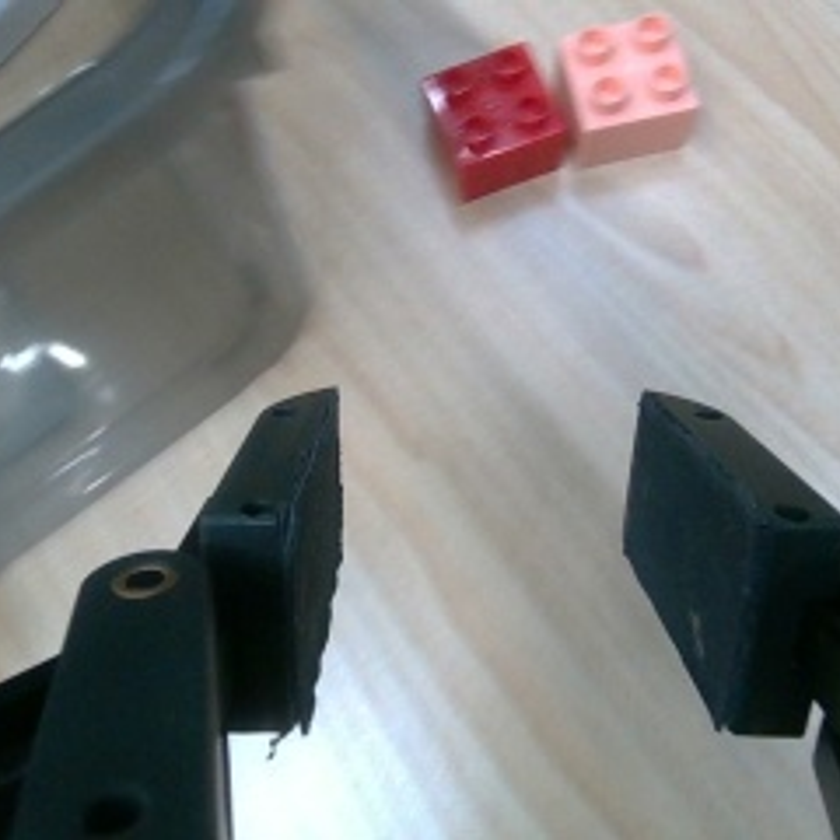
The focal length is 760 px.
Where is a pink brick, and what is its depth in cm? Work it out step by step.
Location: (628, 75)
Endpoints: (567, 101), (687, 76)
Size in pixels = sqrt((687 - 567)^2 + (101 - 76)^2) = 123 px
Actual size: about 3.3 cm
Distance = focal length * actual size / size in pixels = 760 * 3.3 / 123 = 20.4 cm
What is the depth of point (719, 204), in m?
0.22
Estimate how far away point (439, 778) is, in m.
0.19
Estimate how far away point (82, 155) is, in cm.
9.1
